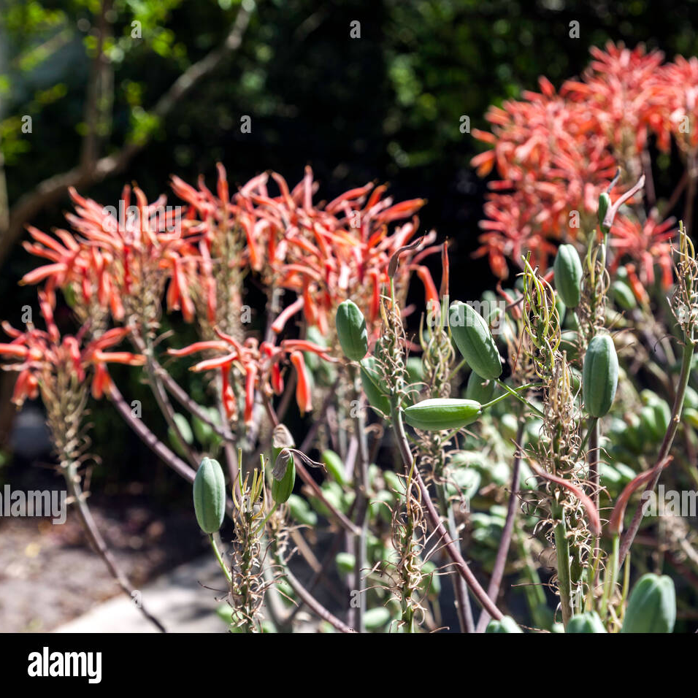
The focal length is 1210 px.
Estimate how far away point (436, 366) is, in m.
0.370
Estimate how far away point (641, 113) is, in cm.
62.1
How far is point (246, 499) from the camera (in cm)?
34.0
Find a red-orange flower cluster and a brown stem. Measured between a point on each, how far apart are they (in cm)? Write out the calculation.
Red-orange flower cluster: at (234, 240), depth ≈ 48.2 cm
Brown stem: at (504, 530), depth ≈ 40.9 cm
Difference in the image plane ≈ 14.9 cm
Depth difference = 48.2 − 40.9 = 7.3 cm
Total distance = √(difference in the image plane² + depth difference²) = √(14.9² + 7.3²) = 16.6 cm
